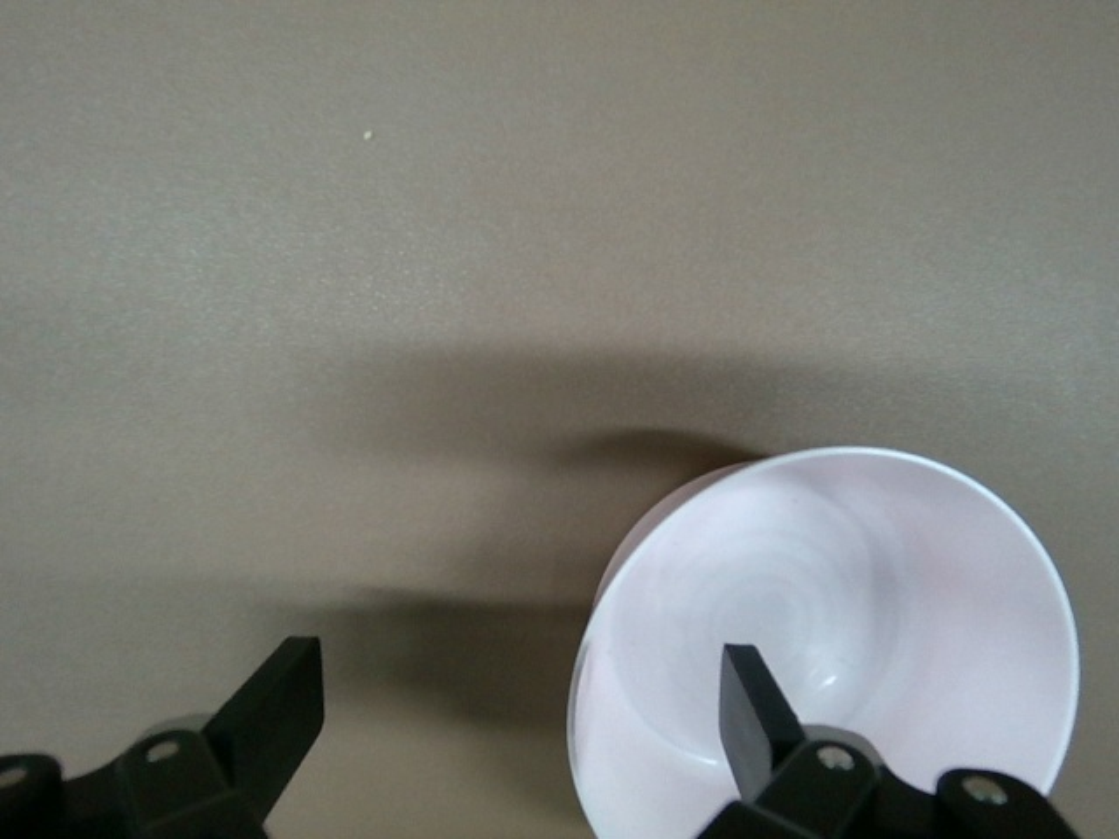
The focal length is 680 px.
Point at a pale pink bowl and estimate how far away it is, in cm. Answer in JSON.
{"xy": [875, 593], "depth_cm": 19.7}
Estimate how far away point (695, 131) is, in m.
0.18
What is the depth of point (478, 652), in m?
0.19
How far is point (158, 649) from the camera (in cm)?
17.9
